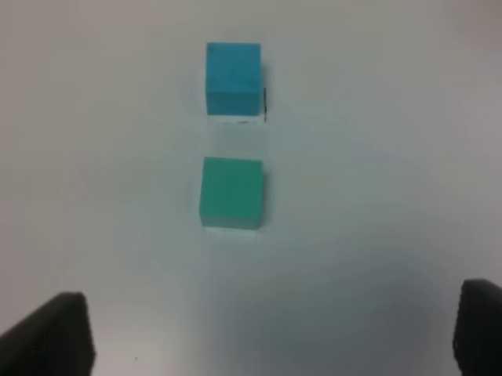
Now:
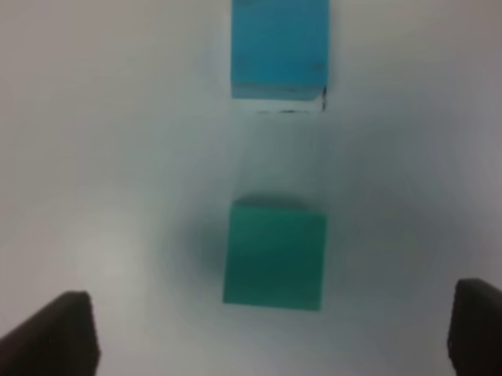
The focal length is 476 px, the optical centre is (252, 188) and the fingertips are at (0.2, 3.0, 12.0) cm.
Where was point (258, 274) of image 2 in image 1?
[219, 195]
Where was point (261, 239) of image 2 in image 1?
[222, 174]
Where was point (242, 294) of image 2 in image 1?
[209, 206]
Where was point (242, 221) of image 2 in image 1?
[210, 164]
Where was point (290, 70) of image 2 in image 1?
[240, 85]
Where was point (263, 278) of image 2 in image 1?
[223, 197]
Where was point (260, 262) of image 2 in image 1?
[221, 188]
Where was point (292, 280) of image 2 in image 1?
[241, 198]
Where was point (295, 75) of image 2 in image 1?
[242, 87]
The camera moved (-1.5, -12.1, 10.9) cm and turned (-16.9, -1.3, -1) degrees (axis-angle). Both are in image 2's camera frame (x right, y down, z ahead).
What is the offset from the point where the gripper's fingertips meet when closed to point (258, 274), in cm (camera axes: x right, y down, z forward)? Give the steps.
Match in image 1: (219, 195)
Lens distortion: small
Corrected for the turn = (219, 195) rotated by (16.9, 1.3, 1) degrees = (230, 51)
Shift in y = 51 − 274 = -223 px
Pixels from centre = 51 − 188 = -137 px
Depth = (focal length × move down − pixels from centre × move ahead) / shift = (476 × (-12.1) − (-137) × 10.9) / (-223) = (-5759.6 − (-1493.3)) / (-223) = -4266.3 / (-223) = 19.1 cm
Right of the camera = (x − centre x) × depth / focal length = (258 − 252) × 19.1 / 476 = 0.2 cm
Down from the camera = (y − centre y) × depth / focal length = (274 − 188) × 19.1 / 476 = 3.5 cm
Offset = (right, down, depth) − fingertips = (0.2, 3.5, 19.1) − (0.2, 3.0, 12.0) = (0.0, 0.5, 7.1) cm
Would the fingertips close on that exact spot? no
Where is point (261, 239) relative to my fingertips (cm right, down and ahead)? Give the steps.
Match in image 1: (222, 174)
Lens distortion: small
Corrected for the turn = (222, 174) rotated by (16.9, 1.3, 1) degrees = (233, 28)
Shift in y = 28 − 239 = -211 px
Pixels from centre = 28 − 188 = -160 px
Depth = (focal length × move down − pixels from centre × move ahead) / shift = (476 × (-12.1) − (-160) × 10.9) / (-211) = (-5759.6 − (-1744)) / (-211) = -4015.6 / (-211) = 19.0 cm
Right of the camera = (x − centre x) × depth / focal length = (261 − 252) × 19.0 / 476 = 0.4 cm
Down from the camera = (y − centre y) × depth / focal length = (239 − 188) × 19.0 / 476 = 2.0 cm
Offset = (right, down, depth) − fingertips = (0.4, 2.0, 19.0) − (0.2, 3.0, 12.0) = (0.2, -1.0, 7.0) cm
Would the fingertips close on that exact spot? no
